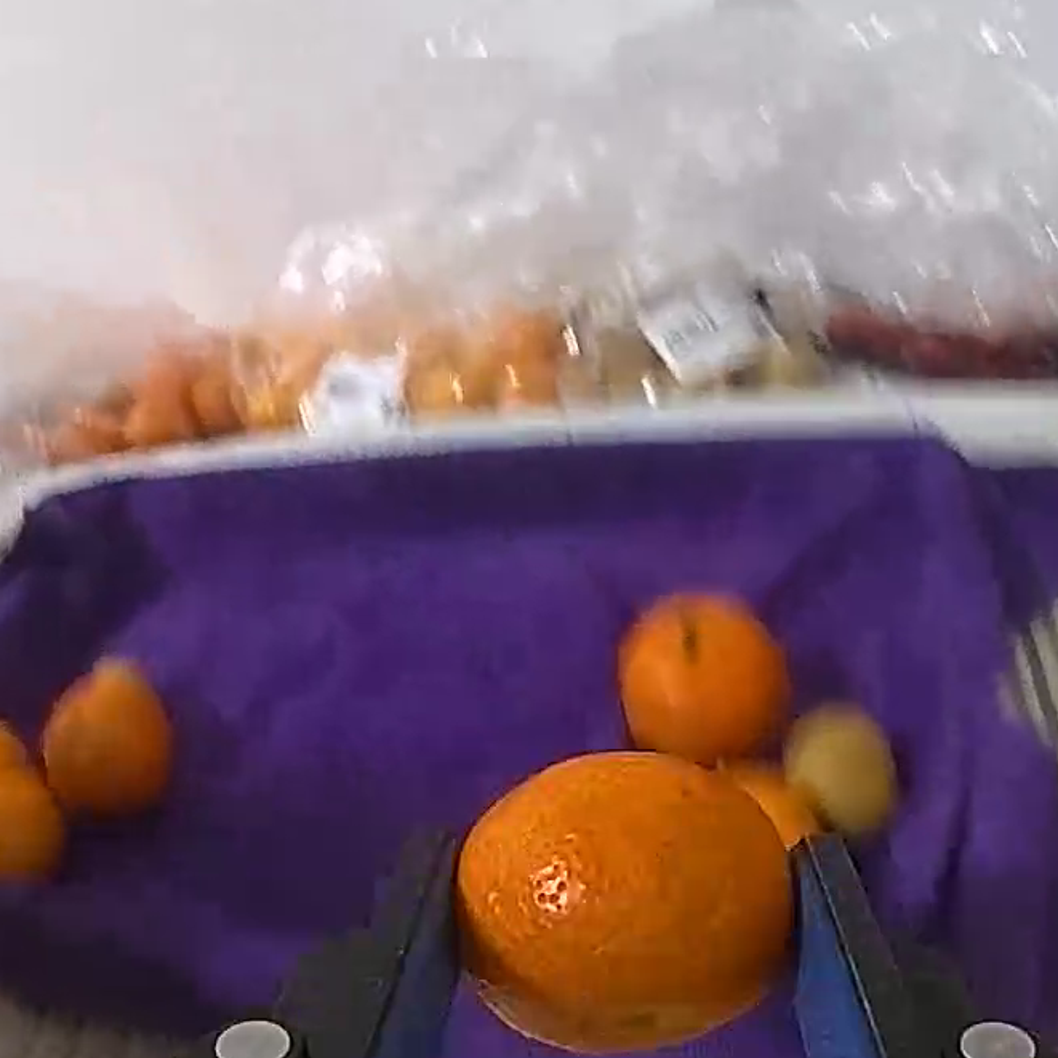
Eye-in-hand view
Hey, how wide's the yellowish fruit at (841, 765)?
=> 0.030 meters.
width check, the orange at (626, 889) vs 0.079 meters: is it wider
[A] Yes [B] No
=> B
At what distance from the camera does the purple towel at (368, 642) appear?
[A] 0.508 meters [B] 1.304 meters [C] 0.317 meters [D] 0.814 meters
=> C
